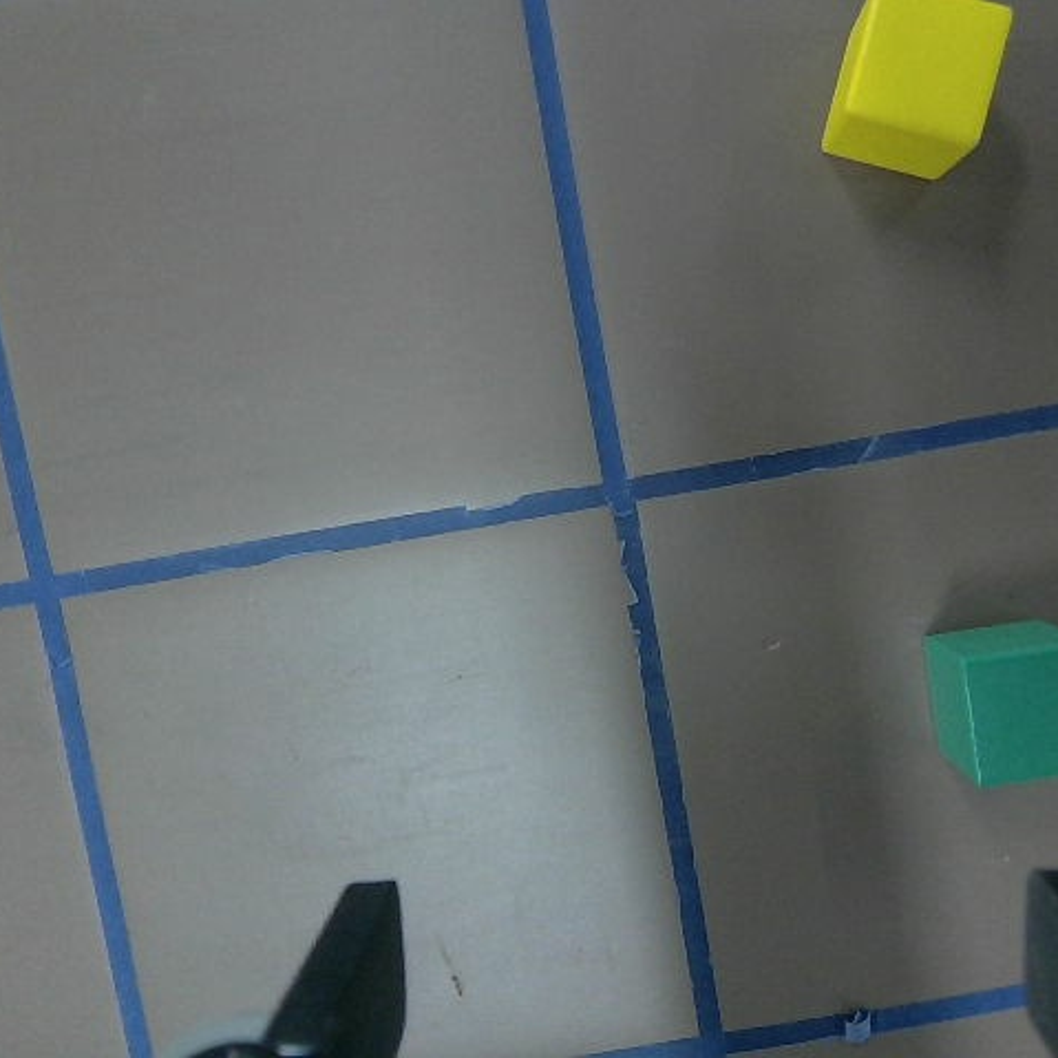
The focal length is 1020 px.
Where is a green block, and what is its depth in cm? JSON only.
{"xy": [1014, 705], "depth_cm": 36.9}
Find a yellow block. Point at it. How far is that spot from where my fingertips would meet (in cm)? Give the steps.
Where the fingertips would meet: pixel (706, 899), depth ≈ 16.0 cm
Yellow block: pixel (922, 58), depth ≈ 35.5 cm
Ahead = object depth - fingertip depth = 35.5 - 16.0 = 19.5 cm
Right of the fingertips ≈ 9.0 cm
Down from the fingertips ≈ -22.2 cm
Total distance = sqrt(ahead^2 + right^2 + down^2) = sqrt(19.5^2 + 9.0^2 + (-22.2)^2) = 30.9 cm
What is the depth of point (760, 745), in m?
0.422
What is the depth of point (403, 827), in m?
0.423
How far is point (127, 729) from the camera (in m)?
0.420
